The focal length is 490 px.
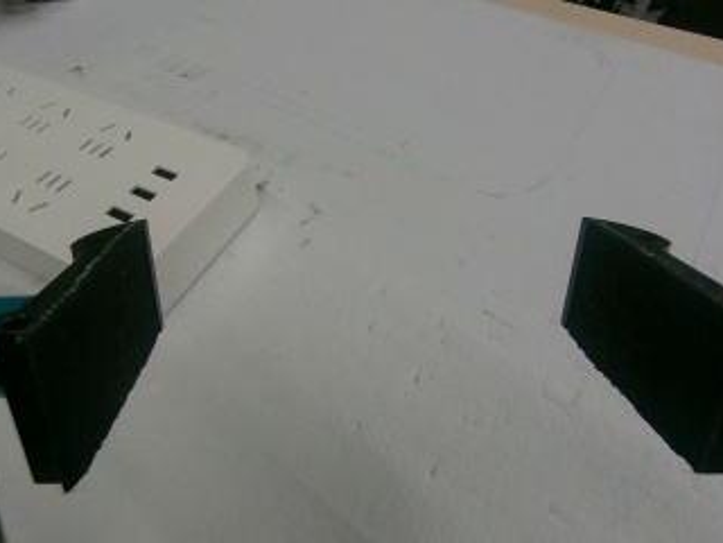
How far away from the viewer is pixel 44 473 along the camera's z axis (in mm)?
65

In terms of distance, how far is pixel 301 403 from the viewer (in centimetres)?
17.6

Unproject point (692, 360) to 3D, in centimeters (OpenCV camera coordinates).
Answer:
(4.9, 1.3, 7.7)

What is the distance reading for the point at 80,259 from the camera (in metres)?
0.08

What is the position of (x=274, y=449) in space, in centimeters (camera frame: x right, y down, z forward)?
(-3.0, 6.1, 16.6)

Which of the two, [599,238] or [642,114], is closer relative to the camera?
[599,238]

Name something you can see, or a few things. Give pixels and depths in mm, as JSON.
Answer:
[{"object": "power strip", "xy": [14, 159], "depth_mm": 211}]

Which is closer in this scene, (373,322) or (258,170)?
(373,322)

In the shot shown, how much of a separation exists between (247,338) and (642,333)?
0.14 m

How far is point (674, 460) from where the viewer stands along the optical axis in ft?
0.56

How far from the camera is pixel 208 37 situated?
1.127 feet

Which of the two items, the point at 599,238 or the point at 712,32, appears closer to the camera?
the point at 599,238

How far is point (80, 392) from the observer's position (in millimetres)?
71

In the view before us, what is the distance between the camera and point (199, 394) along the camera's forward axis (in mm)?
176

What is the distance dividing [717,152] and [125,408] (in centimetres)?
31.4

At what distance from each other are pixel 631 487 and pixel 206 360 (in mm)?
152

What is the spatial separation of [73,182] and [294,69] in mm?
169

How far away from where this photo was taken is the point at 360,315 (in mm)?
201
